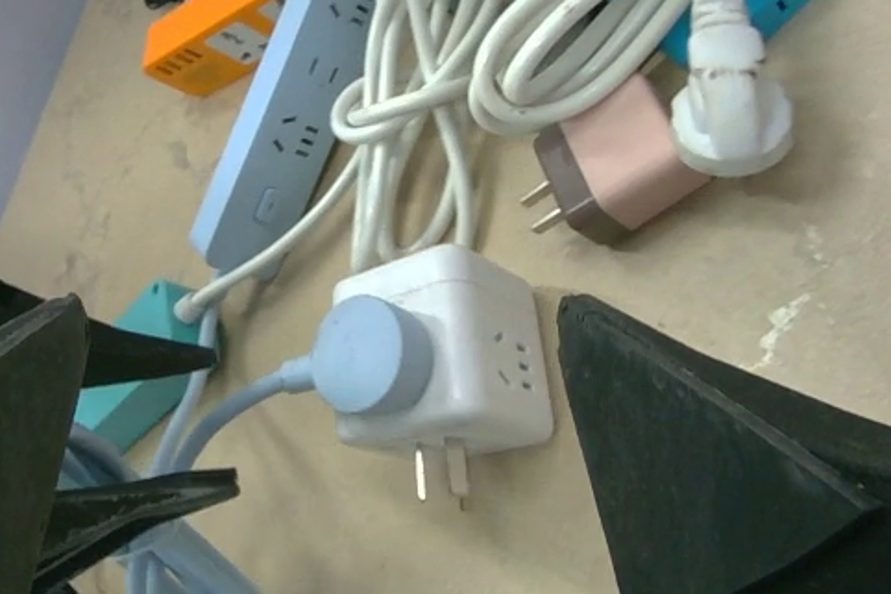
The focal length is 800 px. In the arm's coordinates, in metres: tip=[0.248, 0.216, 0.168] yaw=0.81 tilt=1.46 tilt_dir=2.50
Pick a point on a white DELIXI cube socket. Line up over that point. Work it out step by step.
White DELIXI cube socket: at (483, 408)
Where the gripper would land: (697, 463)
Gap right in the image ≈ -0.044 m
Gap up in the image ≈ 0.017 m
Image right, in the arm's axes = (cos(yaw), sin(yaw)) = (cos(0.81), sin(0.81)) = (0.689, 0.724)
Image up, in the arm's axes = (-sin(yaw), cos(yaw)) = (-0.724, 0.689)
Move = gap right * image right + gap up * image up = -0.044 * (0.689, 0.724) + 0.017 * (-0.724, 0.689) = (-0.043, -0.020) m
New position = tip + move = (0.248, 0.216) + (-0.043, -0.020) = (0.205, 0.196) m
Length of the move = sqrt((-0.043)^2 + (-0.020)^2) = 0.047 m
Already lined up (within 0.02 m)? 0.047 >= 0.02, so no
